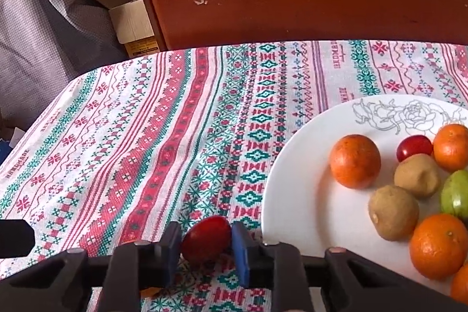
Split the photo with one vertical cut so the green fruit at 463,193 and the small red tomato at 207,238 land in different parts: is the green fruit at 463,193 in the left or right part?
right
Which thirds line would the white plate at 308,212 have to cross the centre of the frame to reach: right or left?
left
